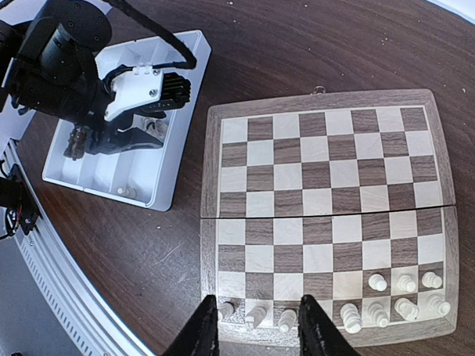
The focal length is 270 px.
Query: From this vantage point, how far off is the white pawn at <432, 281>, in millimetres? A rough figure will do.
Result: 202 mm.
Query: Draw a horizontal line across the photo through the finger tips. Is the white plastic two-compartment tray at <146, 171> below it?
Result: No.
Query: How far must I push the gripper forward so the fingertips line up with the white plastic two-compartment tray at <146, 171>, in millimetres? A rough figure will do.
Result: 262 mm.
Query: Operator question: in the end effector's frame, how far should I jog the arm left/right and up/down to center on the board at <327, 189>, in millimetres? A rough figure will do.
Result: Right by 74 mm, down by 44 mm.
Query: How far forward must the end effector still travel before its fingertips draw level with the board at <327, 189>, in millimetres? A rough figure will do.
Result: 176 mm.
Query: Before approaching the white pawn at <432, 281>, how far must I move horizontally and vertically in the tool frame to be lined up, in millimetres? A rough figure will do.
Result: Right by 172 mm, down by 97 mm.
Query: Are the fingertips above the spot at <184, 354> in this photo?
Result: Yes.
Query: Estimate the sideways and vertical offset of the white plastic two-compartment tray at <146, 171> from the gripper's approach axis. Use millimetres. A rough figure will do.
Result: Left by 155 mm, down by 64 mm.
